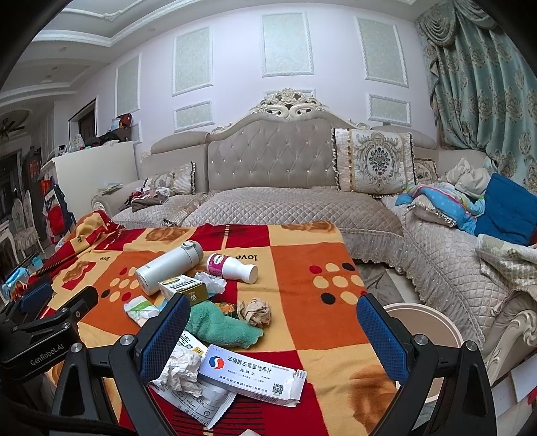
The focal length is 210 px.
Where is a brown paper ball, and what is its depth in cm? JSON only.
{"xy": [254, 312], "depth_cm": 28.9}
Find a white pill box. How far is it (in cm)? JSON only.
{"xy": [252, 375], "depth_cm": 20.2}
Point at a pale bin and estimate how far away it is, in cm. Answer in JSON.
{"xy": [423, 318], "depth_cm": 37.2}
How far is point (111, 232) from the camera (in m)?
0.70
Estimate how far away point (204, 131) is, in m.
1.79
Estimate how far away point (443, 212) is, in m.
0.77
